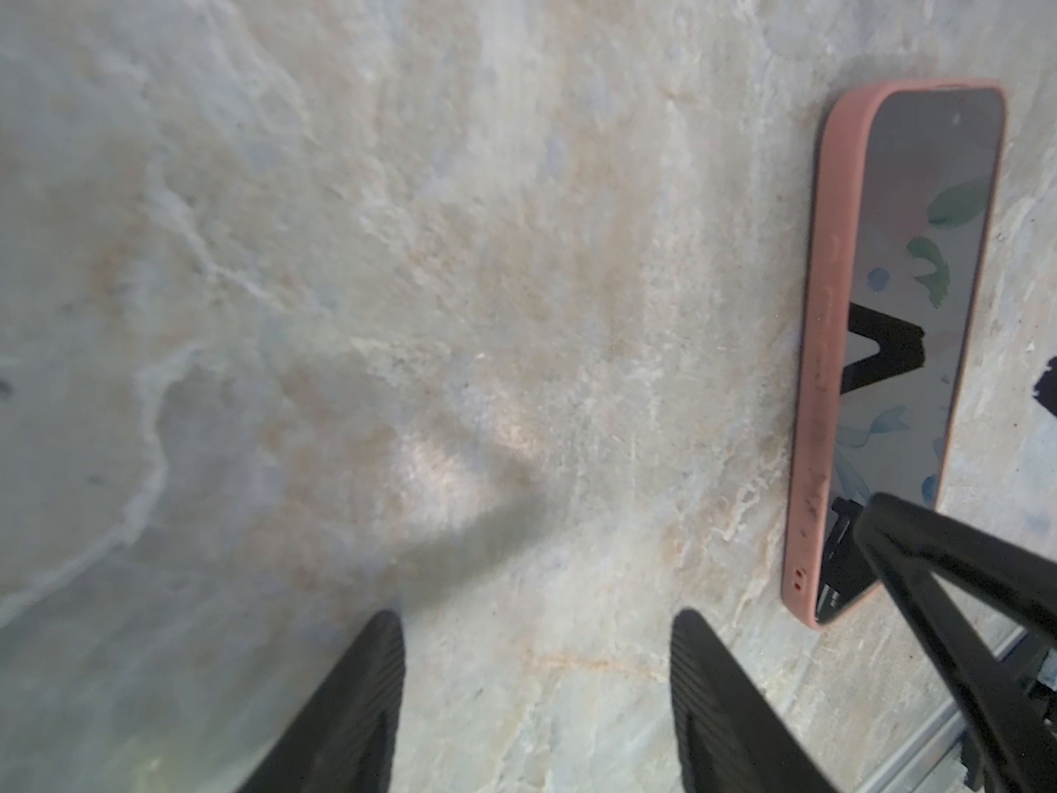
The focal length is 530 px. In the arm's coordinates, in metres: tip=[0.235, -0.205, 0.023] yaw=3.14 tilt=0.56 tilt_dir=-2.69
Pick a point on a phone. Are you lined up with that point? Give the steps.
Phone: at (908, 164)
Going straight down, the gripper lands at: (494, 589)
Gap right in the picture ≈ 0.110 m
Gap up in the picture ≈ 0.080 m
Picture right, in the arm's axes = (cos(yaw), sin(yaw)) = (cos(3.14), sin(3.14)) = (-1.000, 0.002)
Picture up, in the arm's axes = (-sin(yaw), cos(yaw)) = (-0.002, -1.000)
Move = gap right × picture right + gap up × picture up = 0.110 × (-1.000, 0.002) + 0.080 × (-0.002, -1.000) = (-0.110, -0.080) m
New position = tip + move = (0.235, -0.205) + (-0.110, -0.080) = (0.125, -0.285) m
Length of the move = √((-0.110)² + (-0.080)²) = 0.136 m
Lined up (within 0.02 m)? 0.136 ≥ 0.02, so no
